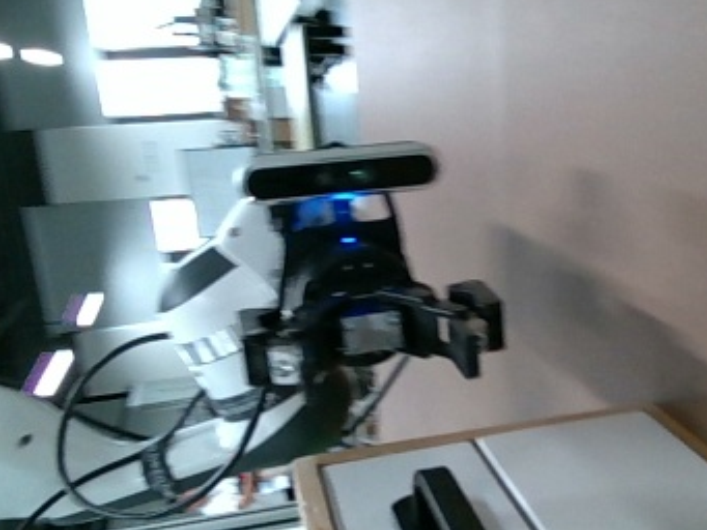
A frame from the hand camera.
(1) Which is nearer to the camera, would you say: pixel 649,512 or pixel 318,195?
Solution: pixel 649,512
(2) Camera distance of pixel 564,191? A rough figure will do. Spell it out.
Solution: five hundred twenty-seven millimetres
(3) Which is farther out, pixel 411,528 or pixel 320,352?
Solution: pixel 320,352
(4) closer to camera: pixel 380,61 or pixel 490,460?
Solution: pixel 490,460
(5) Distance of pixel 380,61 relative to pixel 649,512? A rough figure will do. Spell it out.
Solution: eight hundred sixty-seven millimetres
